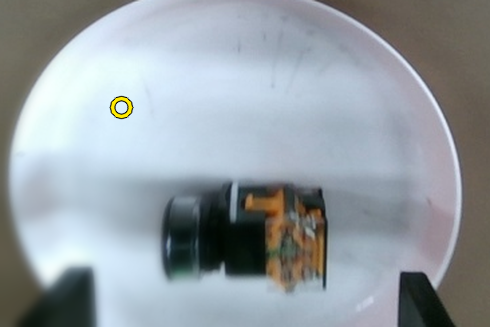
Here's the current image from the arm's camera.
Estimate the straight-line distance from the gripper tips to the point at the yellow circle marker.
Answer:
about 3.8 inches
